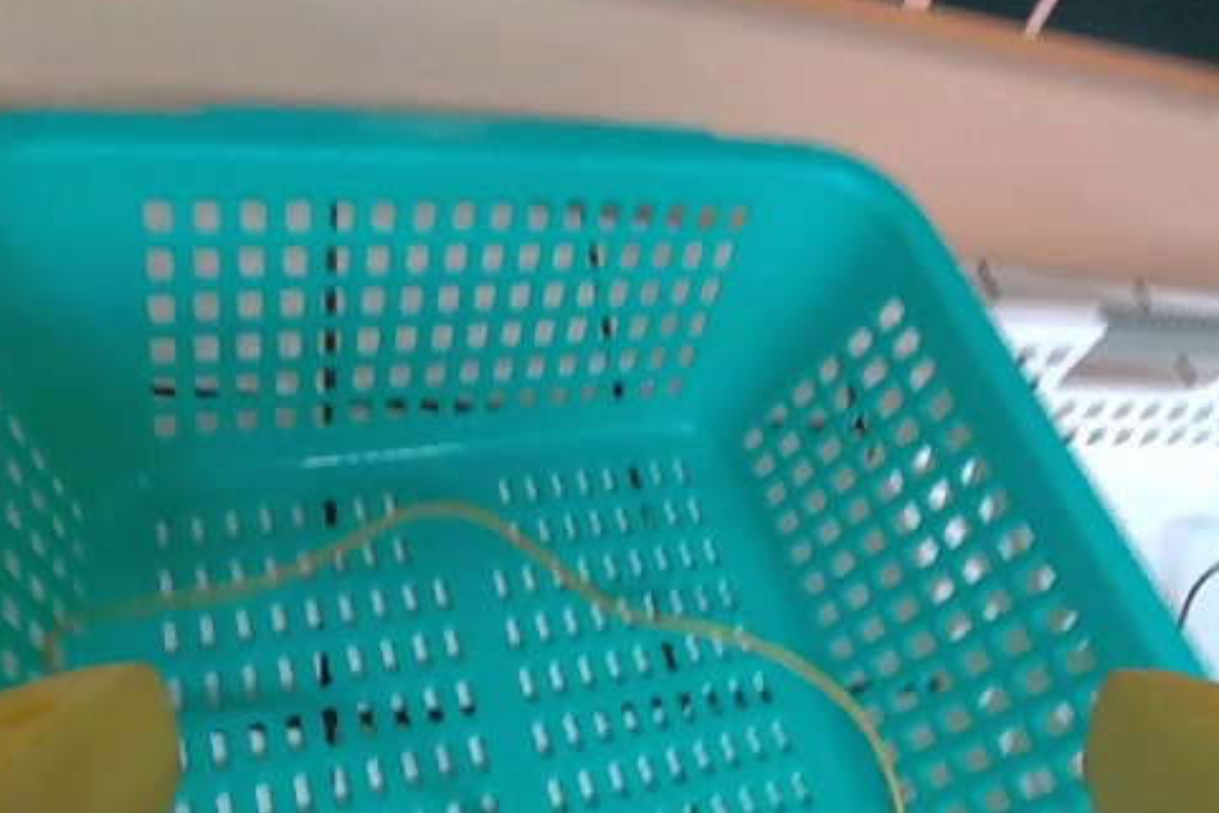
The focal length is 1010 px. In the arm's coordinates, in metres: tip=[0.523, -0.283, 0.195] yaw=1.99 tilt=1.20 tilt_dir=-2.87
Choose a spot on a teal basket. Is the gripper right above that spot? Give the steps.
Teal basket: pixel (951, 474)
Where the gripper would land: below the image
Error right in the image ≈ 0.129 m
Error up in the image ≈ 0.117 m
Image right, in the arm's axes = (cos(yaw), sin(yaw)) = (cos(1.99), sin(1.99)) = (-0.407, 0.913)
Image up, in the arm's axes = (-sin(yaw), cos(yaw)) = (-0.913, -0.407)
Move = error right · image right + error up · image up = 0.129 · (-0.407, 0.913) + 0.117 · (-0.913, -0.407) = (-0.159, 0.070) m
Goal = tip + move = (0.523, -0.283) + (-0.159, 0.070) = (0.364, -0.213) m
Length of the move = √((-0.159)² + 0.070²) = 0.174 m
Lined up (within 0.02 m)? 0.174 ≥ 0.02, so no
